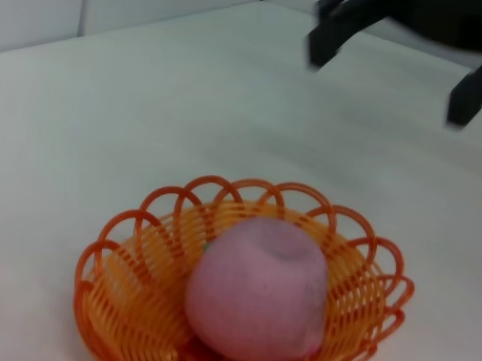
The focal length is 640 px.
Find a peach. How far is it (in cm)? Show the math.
Position in the image: (257, 289)
Edge pixels: (187, 286), (327, 295)
Apparent size = sqrt((327 - 187)^2 + (295 - 286)^2) = 140 px
True size ≈ 5.9 cm
Depth = focal length * true size / apparent size = 640 * 5.9 / 140 = 27.0 cm
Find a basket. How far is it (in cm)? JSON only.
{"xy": [110, 259], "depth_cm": 28.4}
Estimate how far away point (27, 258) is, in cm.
31.7
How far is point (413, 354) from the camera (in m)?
0.308
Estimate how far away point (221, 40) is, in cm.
70.0
